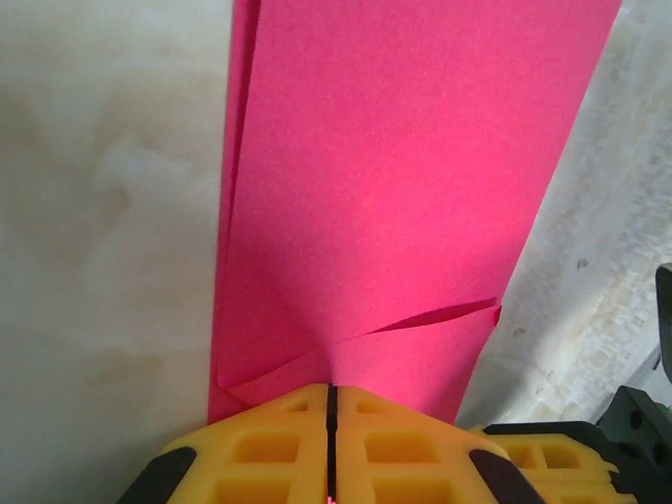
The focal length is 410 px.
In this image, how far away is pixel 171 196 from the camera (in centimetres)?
5.6

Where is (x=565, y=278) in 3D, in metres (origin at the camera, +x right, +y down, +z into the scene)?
(0.103, 0.010, 0.179)

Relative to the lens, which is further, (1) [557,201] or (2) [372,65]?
(1) [557,201]

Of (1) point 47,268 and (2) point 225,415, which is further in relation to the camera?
(2) point 225,415

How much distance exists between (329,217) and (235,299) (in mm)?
22

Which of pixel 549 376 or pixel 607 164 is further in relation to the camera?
pixel 549 376

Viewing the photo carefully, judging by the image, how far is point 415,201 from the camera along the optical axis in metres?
0.089

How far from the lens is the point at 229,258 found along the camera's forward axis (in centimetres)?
6.5

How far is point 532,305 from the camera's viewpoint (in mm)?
164

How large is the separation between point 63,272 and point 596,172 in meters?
0.176

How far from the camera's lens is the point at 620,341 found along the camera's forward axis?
1.087ft

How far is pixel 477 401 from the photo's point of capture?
0.534ft

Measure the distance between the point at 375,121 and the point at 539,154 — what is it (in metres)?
0.069

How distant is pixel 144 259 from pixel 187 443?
31 millimetres

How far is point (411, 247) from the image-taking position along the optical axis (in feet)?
0.308

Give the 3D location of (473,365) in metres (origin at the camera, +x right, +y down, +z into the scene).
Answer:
(0.050, 0.038, 0.142)

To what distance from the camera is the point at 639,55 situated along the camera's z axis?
143 mm

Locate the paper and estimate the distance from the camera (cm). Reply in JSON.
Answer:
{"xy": [390, 190], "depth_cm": 8.2}
